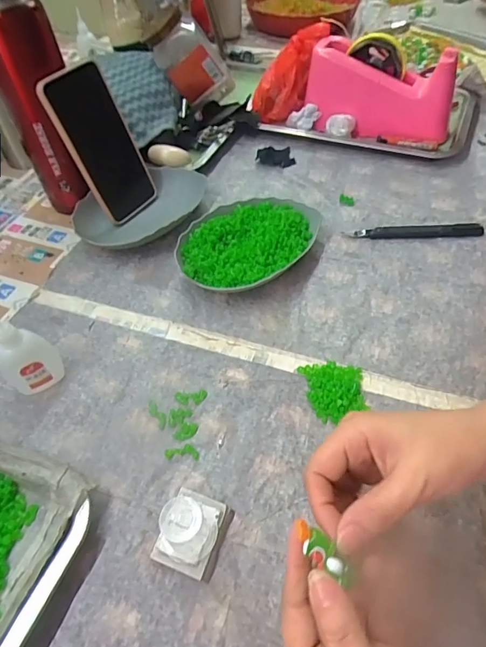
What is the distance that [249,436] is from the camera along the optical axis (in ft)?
1.124

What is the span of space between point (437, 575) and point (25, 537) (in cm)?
28.5

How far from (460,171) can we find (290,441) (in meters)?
0.430

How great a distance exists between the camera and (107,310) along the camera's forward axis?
17.19 inches

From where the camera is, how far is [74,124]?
1.529 feet

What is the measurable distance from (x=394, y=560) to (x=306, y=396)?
0.133 meters

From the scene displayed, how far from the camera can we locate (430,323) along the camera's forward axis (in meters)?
0.403

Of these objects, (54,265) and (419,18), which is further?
(419,18)

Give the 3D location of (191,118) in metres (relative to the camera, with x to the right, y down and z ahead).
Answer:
(-0.074, -0.291, 0.599)

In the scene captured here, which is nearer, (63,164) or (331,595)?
(331,595)

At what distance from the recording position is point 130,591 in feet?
0.922

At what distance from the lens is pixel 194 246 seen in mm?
449

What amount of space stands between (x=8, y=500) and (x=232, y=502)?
0.546 feet

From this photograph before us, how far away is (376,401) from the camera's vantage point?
356 millimetres

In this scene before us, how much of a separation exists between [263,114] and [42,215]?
1.163 feet

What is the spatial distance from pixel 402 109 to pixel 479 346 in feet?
1.167

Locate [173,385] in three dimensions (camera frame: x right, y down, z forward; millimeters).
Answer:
(-62, 55, 376)

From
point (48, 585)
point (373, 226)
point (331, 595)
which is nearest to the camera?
point (331, 595)

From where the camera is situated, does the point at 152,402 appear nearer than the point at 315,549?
No

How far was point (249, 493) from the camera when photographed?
0.317 m

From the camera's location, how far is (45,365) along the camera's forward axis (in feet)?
1.202

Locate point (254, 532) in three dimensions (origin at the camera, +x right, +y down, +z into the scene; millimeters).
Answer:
(8, 149, 300)

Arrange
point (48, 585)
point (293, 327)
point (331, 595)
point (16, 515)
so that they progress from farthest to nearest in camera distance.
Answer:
point (293, 327), point (16, 515), point (48, 585), point (331, 595)
